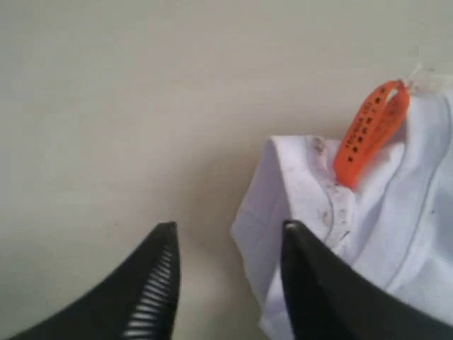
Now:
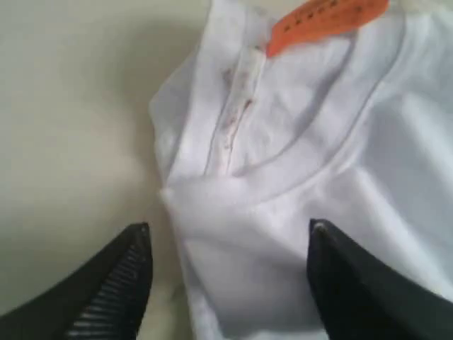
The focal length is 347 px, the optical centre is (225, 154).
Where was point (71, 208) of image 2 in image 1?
[198, 262]
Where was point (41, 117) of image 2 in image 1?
[160, 190]
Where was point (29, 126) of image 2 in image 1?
[153, 199]
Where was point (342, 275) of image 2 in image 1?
on the gripper
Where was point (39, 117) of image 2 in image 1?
[159, 191]
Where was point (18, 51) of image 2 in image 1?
[133, 140]
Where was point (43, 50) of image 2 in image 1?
[151, 136]
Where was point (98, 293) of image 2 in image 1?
on the gripper
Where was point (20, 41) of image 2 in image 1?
[133, 132]
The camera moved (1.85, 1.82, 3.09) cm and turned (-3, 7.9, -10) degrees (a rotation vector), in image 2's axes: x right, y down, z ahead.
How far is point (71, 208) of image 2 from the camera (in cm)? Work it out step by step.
Same point in image 1: (198, 262)
Lens distortion: small
Without the rotation = (198, 262) rotated by (3, -7.9, 10) degrees = (133, 234)
Shift in x = 133 − 71 = 62 px
Pixels from centre = 133 − 225 = -92 px
Depth = (focal length × move right − pixels from centre × move ahead) / shift = (347 × 1.85 − (-92) × 3.09) / 62 = (641.95 − (-284.28)) / 62 = 926.23 / 62 = 14.9 cm
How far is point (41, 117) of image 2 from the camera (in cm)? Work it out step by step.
Same point in image 1: (160, 190)
Lens distortion: small
Without the rotation = (160, 190) rotated by (3, -7.9, 10) degrees = (105, 156)
Shift in x = 105 − 41 = 64 px
Pixels from centre = 105 − 225 = -120 px
Depth = (focal length × move right − pixels from centre × move ahead) / shift = (347 × 1.85 − (-120) × 3.09) / 64 = (641.95 − (-370.8)) / 64 = 1012.75 / 64 = 15.8 cm
